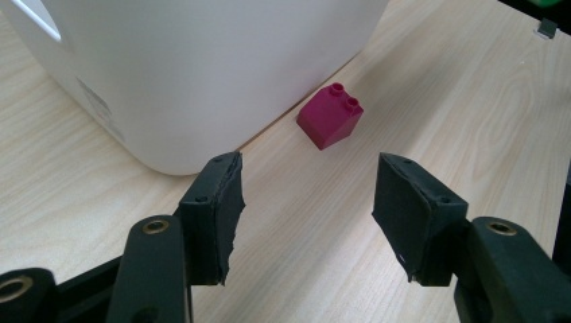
In this image, is the magenta brick narrower than 1.7 cm?

no

Report the depth value at the magenta brick. A rough figure will do.

21 cm

